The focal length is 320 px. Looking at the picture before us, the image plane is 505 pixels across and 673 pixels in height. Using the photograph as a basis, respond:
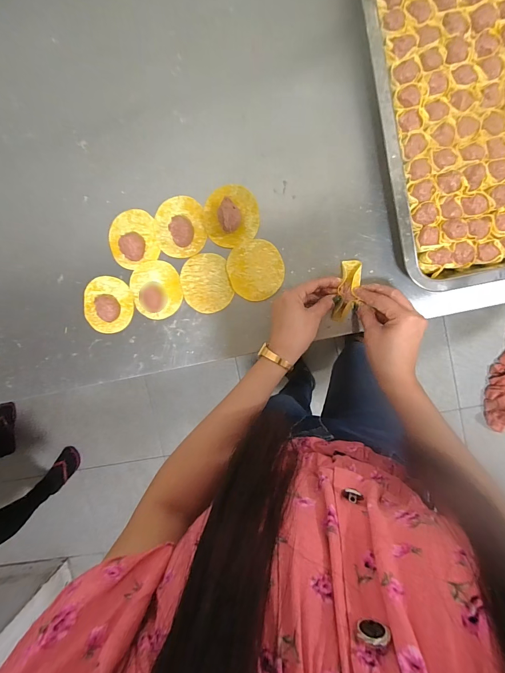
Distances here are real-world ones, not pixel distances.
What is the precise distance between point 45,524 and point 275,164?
1.663 meters

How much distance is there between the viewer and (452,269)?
1.370 feet

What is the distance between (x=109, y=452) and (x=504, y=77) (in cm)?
160.9

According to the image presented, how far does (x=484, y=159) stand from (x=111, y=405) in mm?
1382

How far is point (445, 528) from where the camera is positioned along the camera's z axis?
21.1 cm

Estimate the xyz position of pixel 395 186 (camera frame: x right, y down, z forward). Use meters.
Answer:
(0.171, -0.180, 0.390)

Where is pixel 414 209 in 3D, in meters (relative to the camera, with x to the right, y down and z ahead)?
(0.202, -0.158, 0.403)

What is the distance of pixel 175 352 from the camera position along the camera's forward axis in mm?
495

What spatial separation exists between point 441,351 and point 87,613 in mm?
1297

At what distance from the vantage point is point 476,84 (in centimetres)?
38.2

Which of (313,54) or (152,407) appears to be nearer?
(313,54)

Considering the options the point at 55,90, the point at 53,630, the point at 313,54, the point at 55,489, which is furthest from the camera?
the point at 55,489

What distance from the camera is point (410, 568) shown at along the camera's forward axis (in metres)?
0.191

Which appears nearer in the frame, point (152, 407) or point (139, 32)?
point (139, 32)

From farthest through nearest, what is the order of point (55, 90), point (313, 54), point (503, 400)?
point (503, 400)
point (55, 90)
point (313, 54)

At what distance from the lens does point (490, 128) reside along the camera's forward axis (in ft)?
1.266

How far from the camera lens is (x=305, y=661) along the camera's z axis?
151 millimetres

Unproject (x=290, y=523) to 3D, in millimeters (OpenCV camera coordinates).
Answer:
(25, 122, 212)

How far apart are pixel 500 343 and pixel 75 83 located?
139.7 centimetres

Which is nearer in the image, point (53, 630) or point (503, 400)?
point (53, 630)

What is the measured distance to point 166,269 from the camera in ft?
1.565

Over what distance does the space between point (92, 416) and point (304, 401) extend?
0.949m

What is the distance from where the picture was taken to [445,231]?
399 mm
